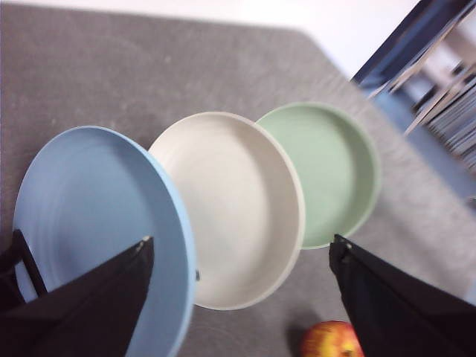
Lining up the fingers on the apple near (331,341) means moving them 9.4 centimetres right and 22.0 centimetres down.
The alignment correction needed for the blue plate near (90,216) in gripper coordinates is 13.4 centimetres left and 6.2 centimetres down.
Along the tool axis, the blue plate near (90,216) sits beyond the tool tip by 15.1 centimetres.
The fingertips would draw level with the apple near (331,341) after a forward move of 16.6 centimetres.
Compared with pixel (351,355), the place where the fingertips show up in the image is higher.
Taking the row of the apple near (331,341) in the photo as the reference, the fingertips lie above it.
